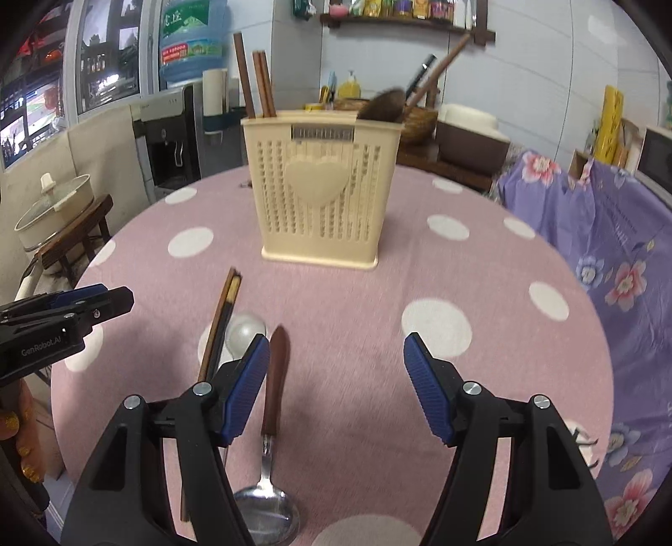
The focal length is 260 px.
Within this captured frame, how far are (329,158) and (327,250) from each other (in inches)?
4.01

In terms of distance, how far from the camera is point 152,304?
227 millimetres

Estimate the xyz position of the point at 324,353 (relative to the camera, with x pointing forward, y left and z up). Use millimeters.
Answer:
(203, 10, -67)

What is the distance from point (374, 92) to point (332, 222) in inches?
42.61

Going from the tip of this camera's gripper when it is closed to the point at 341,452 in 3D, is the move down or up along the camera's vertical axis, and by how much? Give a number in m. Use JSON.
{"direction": "down", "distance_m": 0.085}

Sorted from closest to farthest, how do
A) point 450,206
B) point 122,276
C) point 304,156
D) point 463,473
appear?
1. point 463,473
2. point 304,156
3. point 122,276
4. point 450,206

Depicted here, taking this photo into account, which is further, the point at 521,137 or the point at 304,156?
the point at 521,137

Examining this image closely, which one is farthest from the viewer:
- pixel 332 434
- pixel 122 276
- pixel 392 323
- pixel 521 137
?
pixel 521 137

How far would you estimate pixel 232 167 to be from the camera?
0.976 m

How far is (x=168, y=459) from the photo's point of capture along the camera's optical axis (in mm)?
118

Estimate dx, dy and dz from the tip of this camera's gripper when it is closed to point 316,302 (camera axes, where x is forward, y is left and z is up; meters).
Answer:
(0.117, 0.020, 0.007)

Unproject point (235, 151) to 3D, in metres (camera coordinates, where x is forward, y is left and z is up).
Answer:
(0.952, 0.429, 0.505)

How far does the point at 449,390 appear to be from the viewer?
7.4cm

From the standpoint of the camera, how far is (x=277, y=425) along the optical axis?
152mm

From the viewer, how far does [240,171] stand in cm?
52.6

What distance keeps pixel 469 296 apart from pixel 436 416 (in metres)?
0.219

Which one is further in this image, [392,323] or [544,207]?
[544,207]

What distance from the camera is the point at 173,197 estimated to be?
432 millimetres

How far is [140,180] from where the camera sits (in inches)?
32.92

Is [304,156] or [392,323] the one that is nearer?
[304,156]

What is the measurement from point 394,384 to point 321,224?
0.165 m

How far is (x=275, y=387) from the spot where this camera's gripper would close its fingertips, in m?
0.077

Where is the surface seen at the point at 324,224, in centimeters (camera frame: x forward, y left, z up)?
(25.8, 1.3, 4.7)

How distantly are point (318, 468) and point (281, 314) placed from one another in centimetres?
13.9

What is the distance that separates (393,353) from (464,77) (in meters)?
1.192

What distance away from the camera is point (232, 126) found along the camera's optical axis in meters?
0.758

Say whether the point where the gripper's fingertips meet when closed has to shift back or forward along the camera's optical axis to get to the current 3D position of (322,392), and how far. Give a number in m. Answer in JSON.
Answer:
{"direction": "forward", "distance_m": 0.048}
